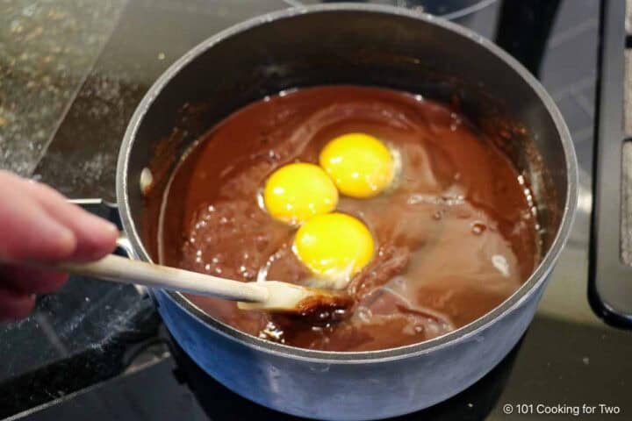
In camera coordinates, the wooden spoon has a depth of 44.6 centimetres.
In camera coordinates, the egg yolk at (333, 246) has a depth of 57.0 centimetres.
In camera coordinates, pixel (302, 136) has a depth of 63.8 centimetres.
